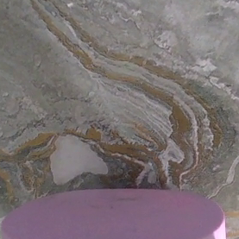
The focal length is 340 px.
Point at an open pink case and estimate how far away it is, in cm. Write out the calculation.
Position in the image: (111, 234)
Endpoints: (2, 235), (225, 235)
Apparent size = 225 - 2 = 223 px
Physical size ≈ 5.4 cm
Depth = focal length * physical size / apparent size = 340 * 5.4 / 223 = 8.2 cm
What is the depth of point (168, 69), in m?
0.11
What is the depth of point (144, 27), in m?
0.11
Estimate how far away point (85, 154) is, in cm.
12.4
